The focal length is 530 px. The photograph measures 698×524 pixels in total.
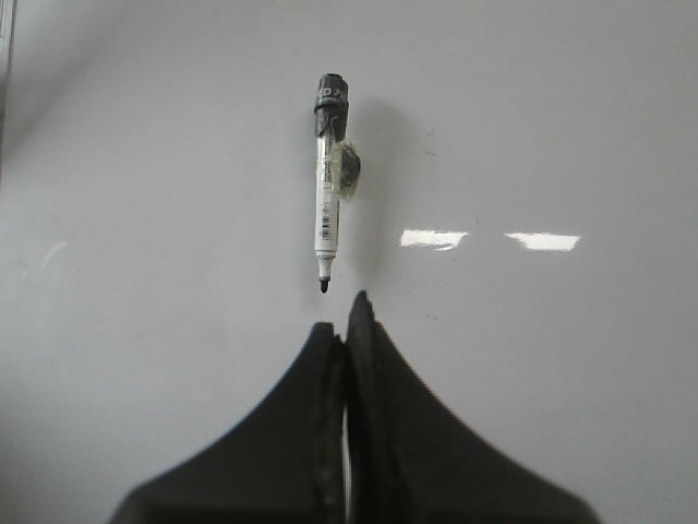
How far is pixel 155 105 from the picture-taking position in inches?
14.62

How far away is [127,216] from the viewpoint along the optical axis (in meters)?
0.362

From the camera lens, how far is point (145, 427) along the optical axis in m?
0.339

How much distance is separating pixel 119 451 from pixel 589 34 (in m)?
0.409

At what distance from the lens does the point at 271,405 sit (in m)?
0.083

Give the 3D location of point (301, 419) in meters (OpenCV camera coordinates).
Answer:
(-0.007, 0.027, 0.078)

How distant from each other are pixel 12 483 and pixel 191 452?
0.369 ft

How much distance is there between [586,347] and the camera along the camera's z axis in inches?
13.44

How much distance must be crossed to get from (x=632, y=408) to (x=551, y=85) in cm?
21.4

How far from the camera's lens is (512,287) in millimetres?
347

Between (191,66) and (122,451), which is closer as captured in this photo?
(122,451)

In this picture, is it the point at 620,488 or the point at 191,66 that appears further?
the point at 191,66

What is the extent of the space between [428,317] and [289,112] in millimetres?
166

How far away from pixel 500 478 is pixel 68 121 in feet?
1.282

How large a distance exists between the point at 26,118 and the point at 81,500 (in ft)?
0.837

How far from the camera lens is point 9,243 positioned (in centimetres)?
36.4

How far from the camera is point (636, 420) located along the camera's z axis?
337 mm

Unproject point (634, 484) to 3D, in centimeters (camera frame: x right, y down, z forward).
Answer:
(17.6, 15.2, 33.3)

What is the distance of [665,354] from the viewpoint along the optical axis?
0.340 m

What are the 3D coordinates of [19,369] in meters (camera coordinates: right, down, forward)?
(-0.214, 0.085, 0.349)
